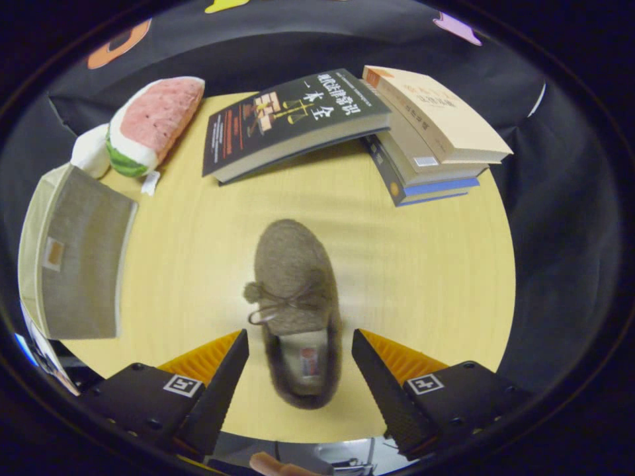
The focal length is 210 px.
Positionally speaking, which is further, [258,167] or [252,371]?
[258,167]

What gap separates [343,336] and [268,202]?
0.739ft

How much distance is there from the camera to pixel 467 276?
26.4cm

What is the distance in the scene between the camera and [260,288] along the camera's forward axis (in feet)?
0.644

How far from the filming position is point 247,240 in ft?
0.884

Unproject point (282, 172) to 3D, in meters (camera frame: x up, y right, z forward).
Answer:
(0.114, -0.052, 0.305)

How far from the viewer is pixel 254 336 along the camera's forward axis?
0.752 feet

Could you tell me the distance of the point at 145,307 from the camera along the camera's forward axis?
225mm

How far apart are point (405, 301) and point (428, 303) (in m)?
0.038

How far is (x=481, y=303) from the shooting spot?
0.251 meters

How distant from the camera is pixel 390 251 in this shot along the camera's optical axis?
27.2 centimetres

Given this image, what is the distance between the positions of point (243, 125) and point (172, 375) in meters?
0.337

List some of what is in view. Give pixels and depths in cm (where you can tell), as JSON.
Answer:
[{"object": "black book", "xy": [290, 118], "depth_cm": 23.9}, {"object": "fuzzy brown-grey shoe", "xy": [295, 291], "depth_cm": 18.6}, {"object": "yellow table", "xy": [426, 264], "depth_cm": 26.8}, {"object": "beige fabric storage box", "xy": [76, 258]}, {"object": "watermelon-slice plush toy", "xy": [155, 125], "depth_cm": 22.3}]

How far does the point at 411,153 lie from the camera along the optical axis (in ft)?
0.733

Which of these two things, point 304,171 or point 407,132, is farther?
point 304,171

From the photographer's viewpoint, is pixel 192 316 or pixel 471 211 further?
pixel 471 211

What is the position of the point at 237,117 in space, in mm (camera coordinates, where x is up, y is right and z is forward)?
(225, -126, 272)

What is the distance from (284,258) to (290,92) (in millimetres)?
292
